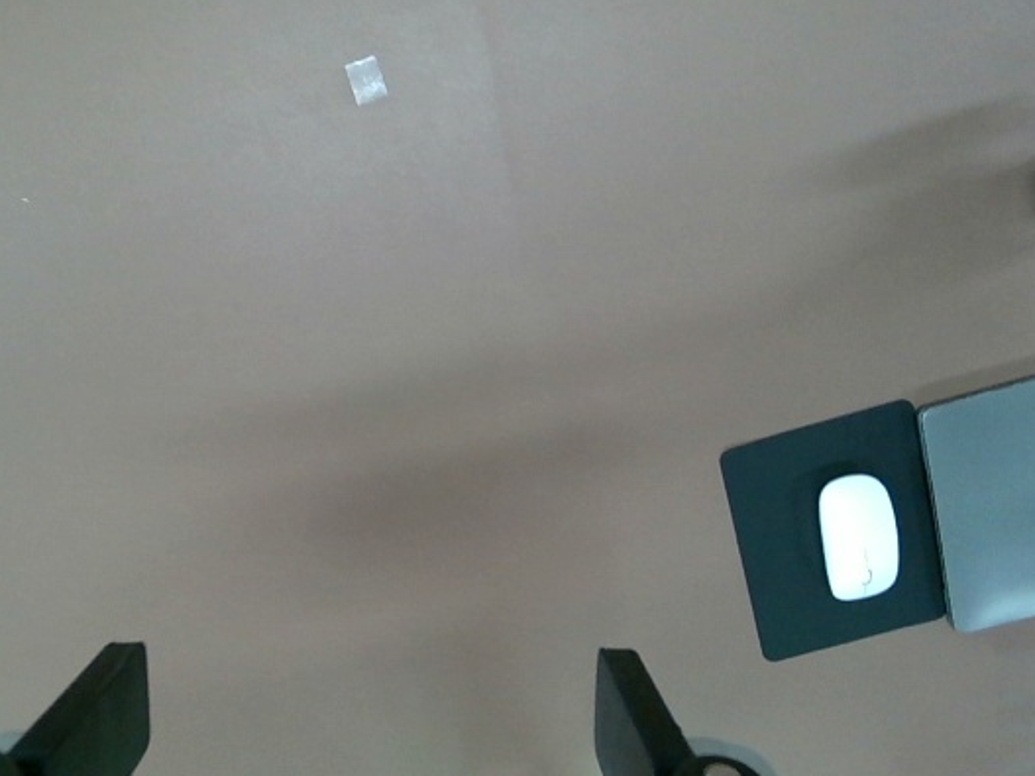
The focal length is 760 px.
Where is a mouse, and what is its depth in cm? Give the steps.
Pixel: (855, 503)
Edges: (821, 541), (895, 532)
Span in the image = √((895 - 821)² + (541 - 532)²) = 75 px
Actual span ≈ 6.1 cm
Distance = focal length × actual span / span in the image = 760 × 6.1 / 75 = 61.8 cm
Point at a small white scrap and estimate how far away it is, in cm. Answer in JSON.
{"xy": [366, 73], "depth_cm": 56.7}
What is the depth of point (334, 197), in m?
0.587
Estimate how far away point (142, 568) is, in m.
0.655
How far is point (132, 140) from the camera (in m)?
0.578
